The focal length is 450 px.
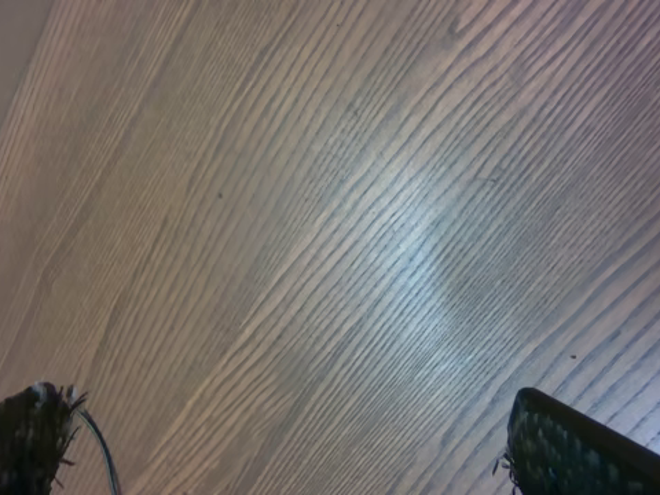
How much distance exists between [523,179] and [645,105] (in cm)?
7.4

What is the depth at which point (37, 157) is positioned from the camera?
0.454 meters

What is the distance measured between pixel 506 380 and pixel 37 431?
0.281 meters

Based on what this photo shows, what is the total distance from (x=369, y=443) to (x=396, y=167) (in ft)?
0.663

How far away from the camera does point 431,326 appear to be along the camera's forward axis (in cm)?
31.4

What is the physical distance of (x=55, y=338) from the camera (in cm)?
45.1

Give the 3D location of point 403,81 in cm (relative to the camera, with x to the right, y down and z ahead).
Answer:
(5.1, -11.6, 31.6)

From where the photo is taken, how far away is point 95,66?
42.1cm

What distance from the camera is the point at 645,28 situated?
26.7 centimetres

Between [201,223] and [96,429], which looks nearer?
[201,223]

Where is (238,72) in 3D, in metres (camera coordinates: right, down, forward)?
(-0.076, -0.145, 0.364)

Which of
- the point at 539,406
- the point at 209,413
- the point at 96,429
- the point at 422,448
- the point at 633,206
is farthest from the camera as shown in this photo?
the point at 96,429

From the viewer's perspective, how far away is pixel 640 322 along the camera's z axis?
10.71 inches

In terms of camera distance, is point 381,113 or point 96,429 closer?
point 381,113

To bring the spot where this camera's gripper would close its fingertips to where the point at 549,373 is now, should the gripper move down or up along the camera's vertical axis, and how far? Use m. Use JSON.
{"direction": "down", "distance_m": 0.044}

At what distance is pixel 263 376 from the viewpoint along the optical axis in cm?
36.2

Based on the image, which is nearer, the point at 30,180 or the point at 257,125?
the point at 257,125

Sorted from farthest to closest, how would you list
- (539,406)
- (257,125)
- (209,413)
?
(209,413)
(257,125)
(539,406)

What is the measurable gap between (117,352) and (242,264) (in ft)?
0.557

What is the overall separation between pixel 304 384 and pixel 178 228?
17.4 cm

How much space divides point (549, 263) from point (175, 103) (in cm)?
32.2

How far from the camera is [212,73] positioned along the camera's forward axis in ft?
1.222

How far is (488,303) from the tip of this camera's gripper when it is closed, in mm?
234

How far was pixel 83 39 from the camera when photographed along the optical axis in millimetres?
427

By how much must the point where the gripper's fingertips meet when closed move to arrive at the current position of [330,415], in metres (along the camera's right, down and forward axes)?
(0.008, 0.094, 0.247)

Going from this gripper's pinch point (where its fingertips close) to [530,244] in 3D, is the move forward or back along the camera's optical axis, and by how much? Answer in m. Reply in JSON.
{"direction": "forward", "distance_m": 0.196}

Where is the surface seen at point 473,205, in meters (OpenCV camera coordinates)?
(0.094, -0.028, 0.302)
